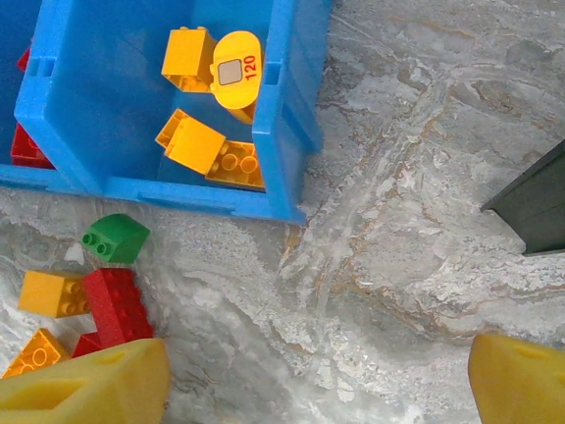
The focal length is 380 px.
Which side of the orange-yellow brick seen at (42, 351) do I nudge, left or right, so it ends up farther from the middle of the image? right
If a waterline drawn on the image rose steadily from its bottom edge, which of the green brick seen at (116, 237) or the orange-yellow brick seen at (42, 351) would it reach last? the green brick
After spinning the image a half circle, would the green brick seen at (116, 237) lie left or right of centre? right
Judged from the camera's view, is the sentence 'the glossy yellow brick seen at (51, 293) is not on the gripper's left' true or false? false
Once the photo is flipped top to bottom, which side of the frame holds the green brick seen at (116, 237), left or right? left
